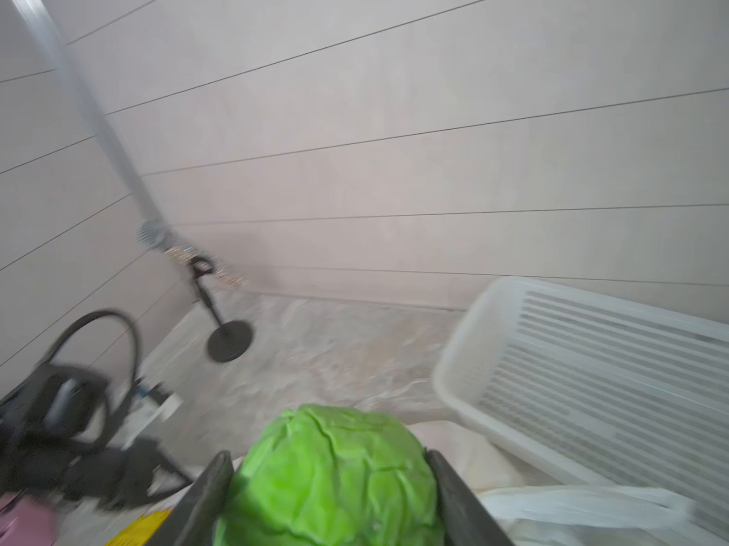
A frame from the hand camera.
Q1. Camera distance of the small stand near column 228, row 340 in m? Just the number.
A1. 0.66

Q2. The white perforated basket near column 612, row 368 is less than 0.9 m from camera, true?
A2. Yes.

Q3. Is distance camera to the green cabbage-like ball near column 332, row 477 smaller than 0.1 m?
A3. Yes.

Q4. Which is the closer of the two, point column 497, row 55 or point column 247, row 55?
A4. point column 497, row 55

